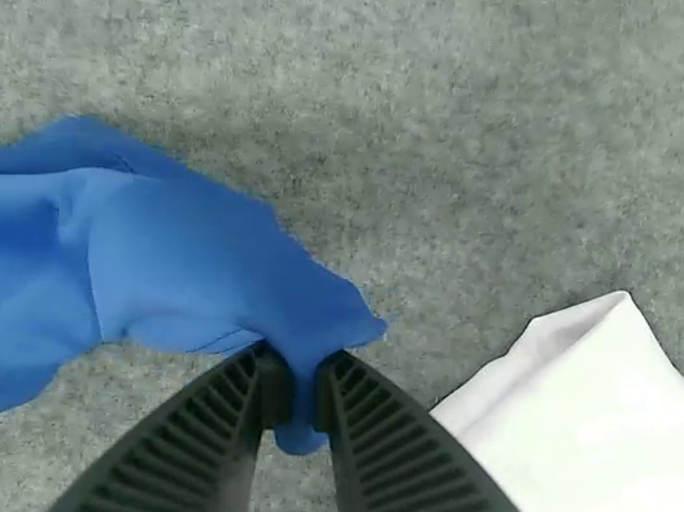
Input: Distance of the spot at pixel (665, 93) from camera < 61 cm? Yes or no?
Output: Yes
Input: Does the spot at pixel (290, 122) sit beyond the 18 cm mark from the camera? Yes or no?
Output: Yes
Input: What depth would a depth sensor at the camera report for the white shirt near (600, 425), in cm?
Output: 27.8
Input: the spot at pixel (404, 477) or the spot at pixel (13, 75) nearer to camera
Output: spot at pixel (404, 477)
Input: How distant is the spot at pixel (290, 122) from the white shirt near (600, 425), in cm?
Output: 20.6
